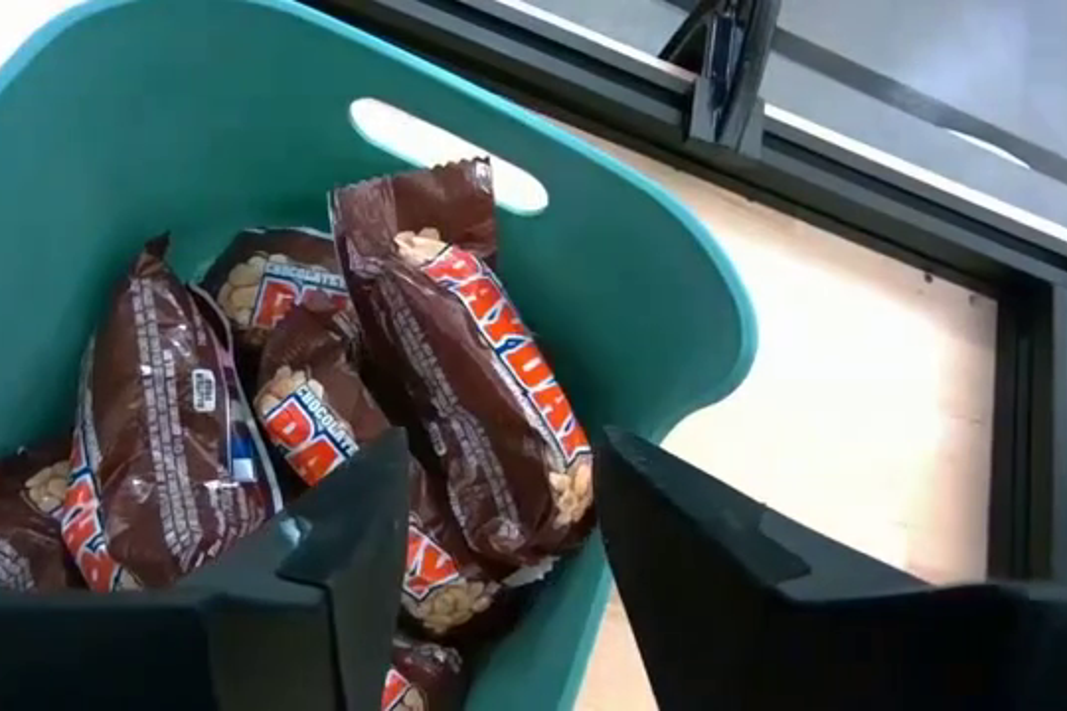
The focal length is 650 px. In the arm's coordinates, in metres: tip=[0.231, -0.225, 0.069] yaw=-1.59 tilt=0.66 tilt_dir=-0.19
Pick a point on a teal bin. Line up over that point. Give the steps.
Teal bin: at (658, 297)
Where the gripper would land: (489, 478)
Offset right in the image ~ 0.034 m
Offset up in the image ~ 0.038 m
Image right, in the arm's axes = (cos(yaw), sin(yaw)) = (cos(-1.59), sin(-1.59)) = (-0.019, -1.000)
Image up, in the arm's axes = (-sin(yaw), cos(yaw)) = (1.000, -0.019)
Move = offset right * image right + offset up * image up = 0.034 * (-0.019, -1.000) + 0.038 * (1.000, -0.019) = (0.037, -0.035) m
Target = tip + move = (0.231, -0.225) + (0.037, -0.035) = (0.268, -0.260) m
Distance to move = sqrt(0.037**2 + (-0.035)**2) = 0.051 m
Lined up before moving (within 0.02 m)? 0.051 >= 0.02, so no
